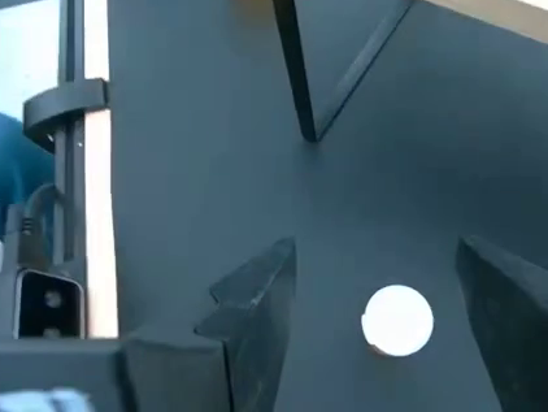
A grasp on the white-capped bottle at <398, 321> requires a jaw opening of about 2.8 centimetres.
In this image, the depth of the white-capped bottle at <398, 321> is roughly 16.3 centimetres.
